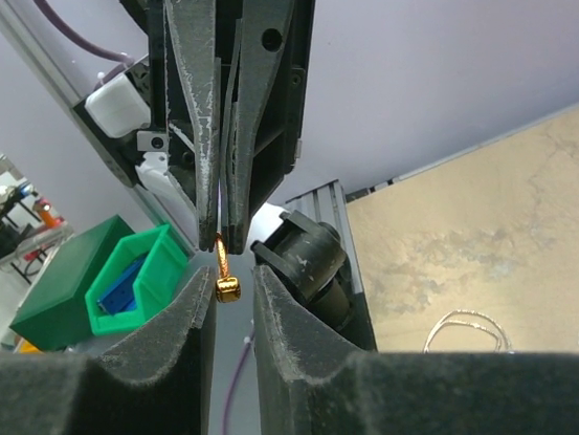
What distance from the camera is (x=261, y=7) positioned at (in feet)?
0.557

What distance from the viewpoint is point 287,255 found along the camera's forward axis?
17.95 inches

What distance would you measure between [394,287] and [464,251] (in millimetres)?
90

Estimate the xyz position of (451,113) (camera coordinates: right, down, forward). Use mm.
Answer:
(241, -155, 714)

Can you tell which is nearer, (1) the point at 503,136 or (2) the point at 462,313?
(2) the point at 462,313

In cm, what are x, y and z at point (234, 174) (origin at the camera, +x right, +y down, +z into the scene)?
(-1.9, -1.4, 15.1)

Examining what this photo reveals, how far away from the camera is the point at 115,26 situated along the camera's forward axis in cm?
63.3

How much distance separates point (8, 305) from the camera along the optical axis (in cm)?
275.3

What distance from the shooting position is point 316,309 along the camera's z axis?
1.600 feet

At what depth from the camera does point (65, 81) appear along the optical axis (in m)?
0.697

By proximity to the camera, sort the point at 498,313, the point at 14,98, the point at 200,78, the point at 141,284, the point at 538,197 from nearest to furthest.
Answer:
the point at 200,78 < the point at 498,313 < the point at 538,197 < the point at 141,284 < the point at 14,98

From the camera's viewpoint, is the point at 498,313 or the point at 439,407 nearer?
the point at 439,407

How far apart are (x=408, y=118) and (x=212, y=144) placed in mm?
615

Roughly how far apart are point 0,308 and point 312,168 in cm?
278.1

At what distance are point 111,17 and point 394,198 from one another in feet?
1.583

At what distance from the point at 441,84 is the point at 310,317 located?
0.661 m

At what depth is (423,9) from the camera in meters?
0.630

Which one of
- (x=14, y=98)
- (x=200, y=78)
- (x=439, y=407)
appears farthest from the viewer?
(x=14, y=98)

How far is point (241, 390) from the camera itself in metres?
0.527

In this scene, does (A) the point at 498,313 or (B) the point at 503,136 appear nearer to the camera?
(A) the point at 498,313

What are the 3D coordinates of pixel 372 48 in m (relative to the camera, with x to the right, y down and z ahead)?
(0.114, -0.236, 0.657)

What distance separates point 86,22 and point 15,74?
0.591ft

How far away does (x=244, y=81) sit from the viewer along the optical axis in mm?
163
